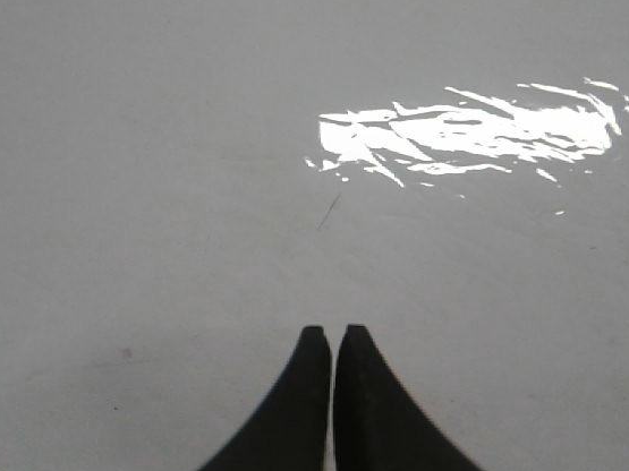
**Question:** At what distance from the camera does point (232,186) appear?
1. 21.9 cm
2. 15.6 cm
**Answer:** 1.

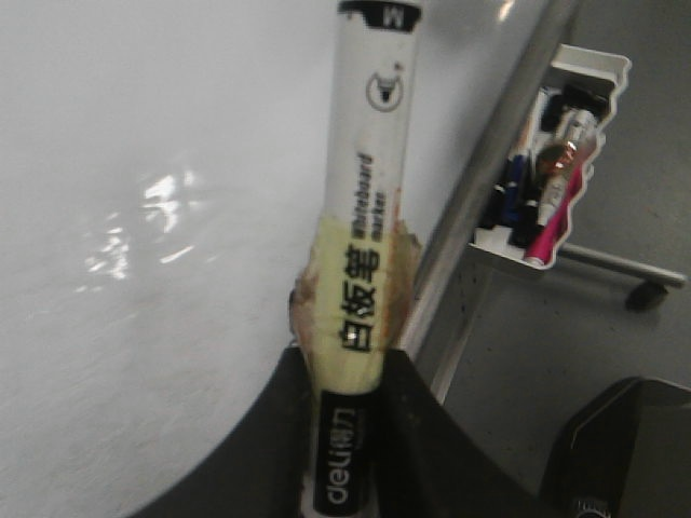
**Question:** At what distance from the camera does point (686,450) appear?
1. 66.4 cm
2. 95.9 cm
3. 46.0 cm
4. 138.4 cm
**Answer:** 1.

